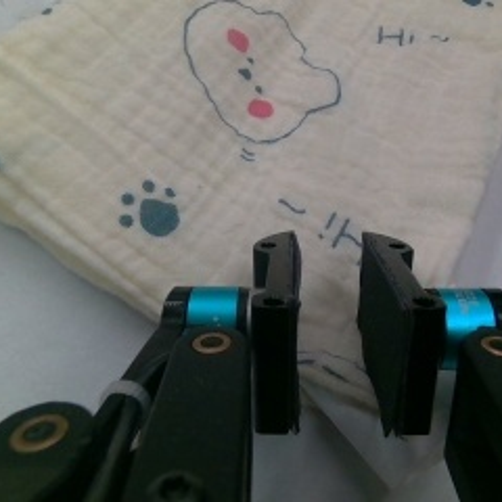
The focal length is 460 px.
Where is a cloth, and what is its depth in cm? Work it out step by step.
Pixel: (162, 130)
Edge pixels: (21, 25), (475, 209)
Apparent size = √((475 - 21)² + (209 - 25)²) = 490 px
Physical size ≈ 13.2 cm
Distance = focal length × physical size / apparent size = 460 × 13.2 / 490 = 12.4 cm
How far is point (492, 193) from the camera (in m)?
0.139
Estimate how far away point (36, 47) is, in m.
0.110
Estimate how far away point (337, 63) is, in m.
0.158
